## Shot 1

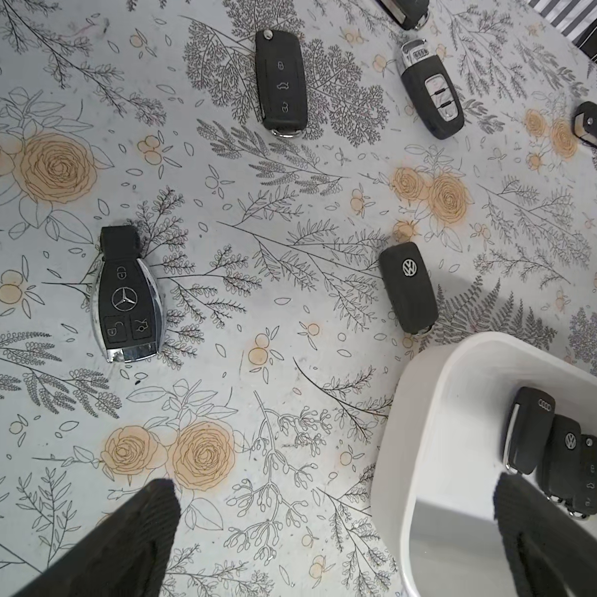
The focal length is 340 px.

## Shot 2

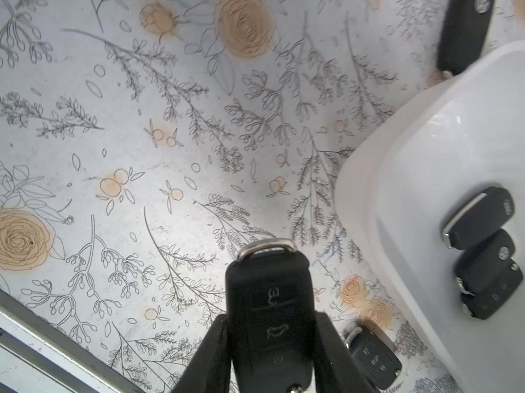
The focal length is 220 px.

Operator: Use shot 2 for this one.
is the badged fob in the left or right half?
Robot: Right
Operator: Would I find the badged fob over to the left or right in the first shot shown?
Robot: Right
